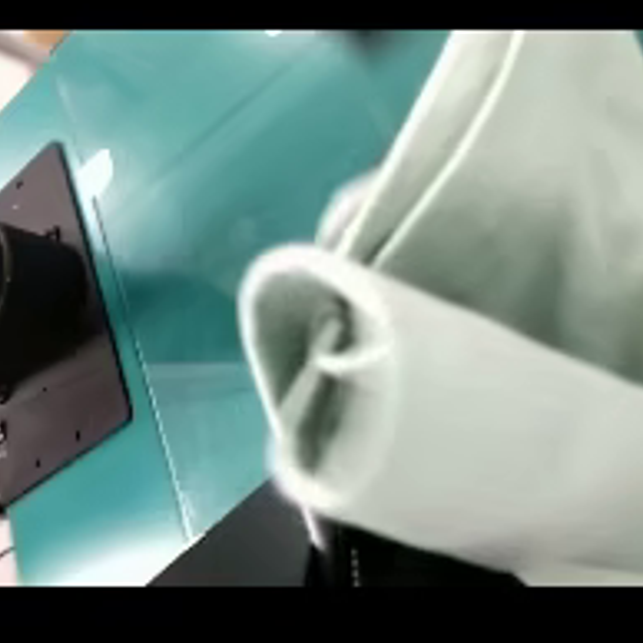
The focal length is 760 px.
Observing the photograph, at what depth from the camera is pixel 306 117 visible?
0.512 meters

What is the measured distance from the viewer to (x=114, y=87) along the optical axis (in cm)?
63.9

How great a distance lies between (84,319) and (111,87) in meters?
0.198

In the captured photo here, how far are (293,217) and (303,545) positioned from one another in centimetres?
40.4

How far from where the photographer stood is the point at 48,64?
0.700 metres

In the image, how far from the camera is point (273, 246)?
1.675ft

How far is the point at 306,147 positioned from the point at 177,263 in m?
0.133

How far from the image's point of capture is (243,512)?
0.416ft

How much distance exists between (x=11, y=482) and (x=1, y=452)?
0.100 feet

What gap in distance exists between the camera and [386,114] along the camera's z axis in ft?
1.557

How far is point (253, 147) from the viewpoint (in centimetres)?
53.6

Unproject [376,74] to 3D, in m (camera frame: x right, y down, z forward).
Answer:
(0.034, -0.155, 0.484)

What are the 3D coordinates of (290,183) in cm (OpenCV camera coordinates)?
(-2.1, -9.2, 51.2)

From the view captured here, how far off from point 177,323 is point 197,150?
0.130 meters

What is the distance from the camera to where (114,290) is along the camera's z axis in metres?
0.603

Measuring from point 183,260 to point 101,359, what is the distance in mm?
111

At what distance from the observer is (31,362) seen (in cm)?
63.7

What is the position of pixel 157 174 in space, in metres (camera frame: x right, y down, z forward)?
(-0.128, -0.115, 0.592)
